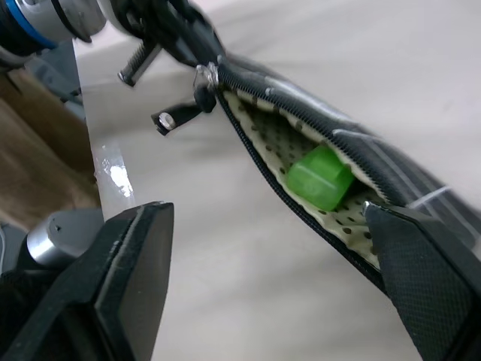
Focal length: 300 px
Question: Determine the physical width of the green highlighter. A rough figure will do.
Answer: 0.03 m.

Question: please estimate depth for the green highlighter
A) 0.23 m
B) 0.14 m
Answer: B)

